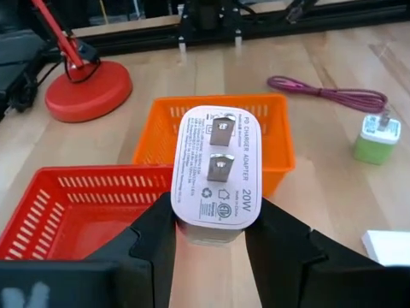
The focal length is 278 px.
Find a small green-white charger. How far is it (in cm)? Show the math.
Location: (377, 139)
Edge pixels: (369, 163), (388, 109)
Span in pixels = sqrt((388 - 369)^2 + (163 - 109)^2) = 57 px
Physical span ≈ 5.8 cm
Distance = focal length * physical span / span in pixels = 278 * 5.8 / 57 = 28.3 cm
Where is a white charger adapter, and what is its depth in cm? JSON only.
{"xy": [218, 164], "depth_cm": 8.4}
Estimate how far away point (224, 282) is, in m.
0.24
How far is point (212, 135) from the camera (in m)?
0.09
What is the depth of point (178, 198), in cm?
8.5
